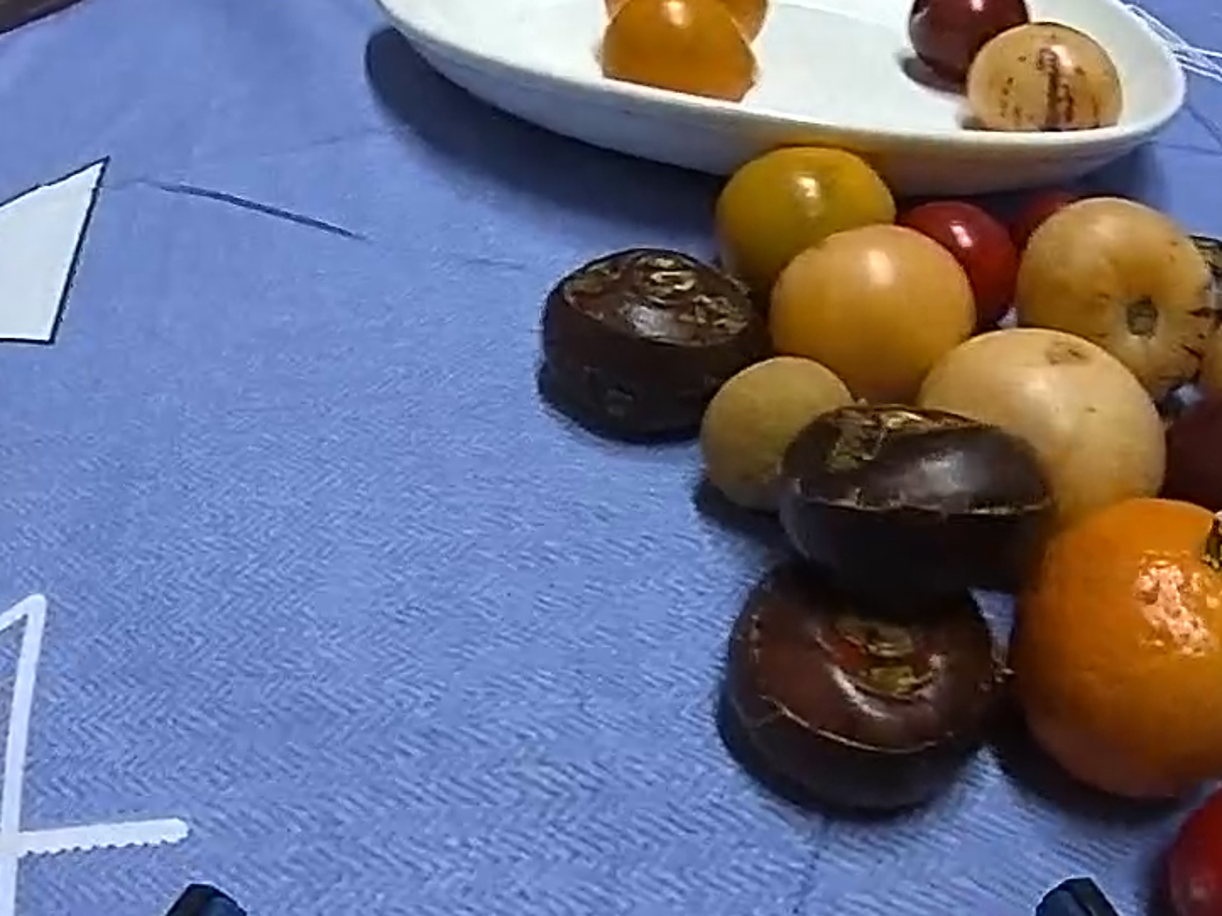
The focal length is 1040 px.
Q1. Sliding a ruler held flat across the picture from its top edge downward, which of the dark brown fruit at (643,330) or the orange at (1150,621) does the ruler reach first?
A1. the dark brown fruit

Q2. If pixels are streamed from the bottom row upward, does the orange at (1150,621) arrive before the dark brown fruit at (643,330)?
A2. yes

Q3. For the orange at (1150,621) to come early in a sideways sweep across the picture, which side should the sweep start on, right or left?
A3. right

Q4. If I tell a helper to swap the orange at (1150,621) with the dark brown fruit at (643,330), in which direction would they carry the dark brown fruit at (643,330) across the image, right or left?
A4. right

